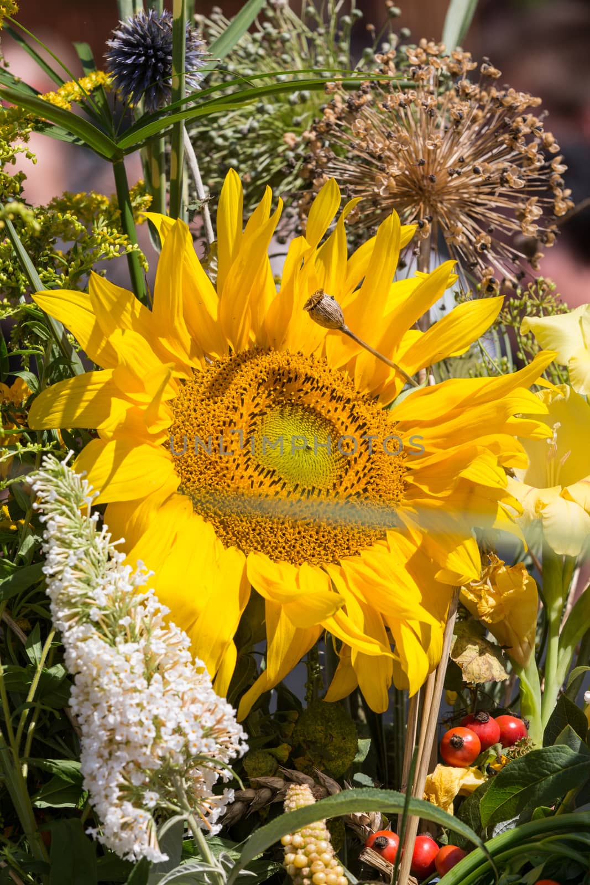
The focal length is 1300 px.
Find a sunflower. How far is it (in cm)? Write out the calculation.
Position in the image: (295, 441)
Endpoints: (149, 215), (440, 644)
Apparent span = √((440 − 149)² + (644 − 215)²) = 518 px
Real span ≈ 19.5 cm
Distance from the camera = focal length × real span / apparent span = 1300 × 19.5 / 518 = 48.9 cm
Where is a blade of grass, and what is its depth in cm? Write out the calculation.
Position in the image: (220, 106)
Endpoints: (116, 144), (364, 77)
Apparent span = √((364 − 116)² + (144 − 77)²) = 257 px
Real span ≈ 9.3 cm
Distance from the camera = focal length × real span / apparent span = 1300 × 9.3 / 257 = 47.0 cm
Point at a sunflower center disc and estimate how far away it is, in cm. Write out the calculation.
Position in the image: (286, 458)
Endpoints: (179, 394), (395, 523)
Apparent span = √((395 − 179)² + (523 − 394)²) = 252 px
Real span ≈ 9.6 cm
Distance from the camera = focal length × real span / apparent span = 1300 × 9.6 / 252 = 49.5 cm
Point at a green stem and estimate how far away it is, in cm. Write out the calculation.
Position in the image: (552, 626)
Endpoints: (543, 725), (552, 551)
Apparent span = √((552 − 543)² + (725 − 551)²) = 174 px
Real span ≈ 7.2 cm
Distance from the camera = focal length × real span / apparent span = 1300 × 7.2 / 174 = 53.8 cm
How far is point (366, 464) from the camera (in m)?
0.505
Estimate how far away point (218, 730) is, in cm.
40.3
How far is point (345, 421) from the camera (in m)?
0.514
